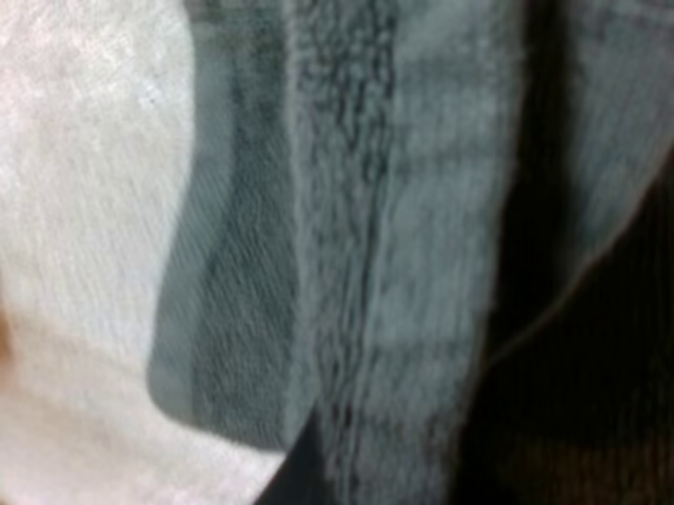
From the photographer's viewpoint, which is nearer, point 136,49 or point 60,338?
point 136,49

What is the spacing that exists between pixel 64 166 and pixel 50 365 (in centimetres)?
12.4

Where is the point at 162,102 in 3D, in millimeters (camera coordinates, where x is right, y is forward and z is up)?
(-63, 223, 55)

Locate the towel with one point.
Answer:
(399,242)

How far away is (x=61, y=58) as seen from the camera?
9.81 inches

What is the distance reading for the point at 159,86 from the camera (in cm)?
22.2

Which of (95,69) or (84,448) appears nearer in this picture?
(95,69)

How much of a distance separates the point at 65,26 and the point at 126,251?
0.290 ft

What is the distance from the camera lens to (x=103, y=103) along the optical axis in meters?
0.243

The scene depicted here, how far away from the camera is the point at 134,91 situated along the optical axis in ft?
0.756

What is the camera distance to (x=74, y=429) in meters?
0.349

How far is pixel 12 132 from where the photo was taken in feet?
0.946

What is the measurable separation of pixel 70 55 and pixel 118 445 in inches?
7.39

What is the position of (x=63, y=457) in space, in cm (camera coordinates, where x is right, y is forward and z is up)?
(-16.1, 37.0, -11.2)

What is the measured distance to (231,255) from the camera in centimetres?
15.8

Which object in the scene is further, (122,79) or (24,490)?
(24,490)

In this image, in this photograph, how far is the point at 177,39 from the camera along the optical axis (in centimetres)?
20.9

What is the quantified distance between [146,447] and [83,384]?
4.9 cm
